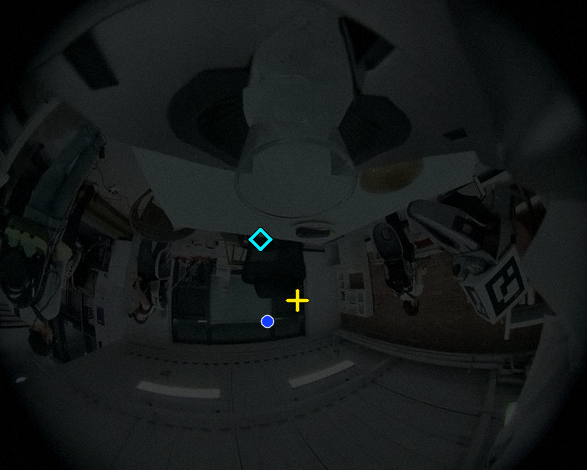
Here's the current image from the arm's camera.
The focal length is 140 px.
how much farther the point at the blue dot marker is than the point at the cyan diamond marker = 2.28 m.
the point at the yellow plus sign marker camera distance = 3.80 m.
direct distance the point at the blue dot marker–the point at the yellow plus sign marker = 1.02 m.
